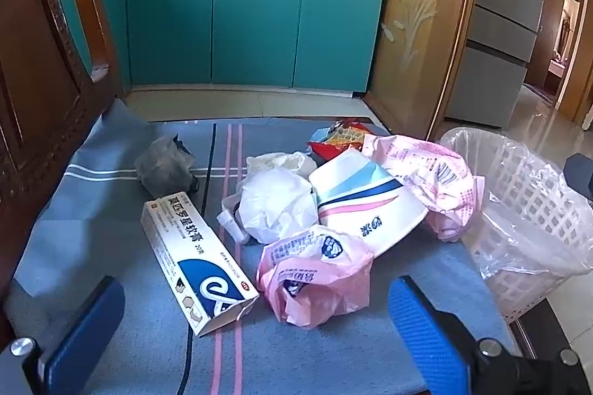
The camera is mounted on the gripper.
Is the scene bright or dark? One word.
Bright
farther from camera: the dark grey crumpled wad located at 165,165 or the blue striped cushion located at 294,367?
dark grey crumpled wad
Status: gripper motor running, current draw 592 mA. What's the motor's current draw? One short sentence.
The motor is drawing 592 mA.
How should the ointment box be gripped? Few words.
Gently, across its narrow sides.
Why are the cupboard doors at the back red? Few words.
They're teal, not red.
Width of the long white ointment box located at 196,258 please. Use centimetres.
5.3
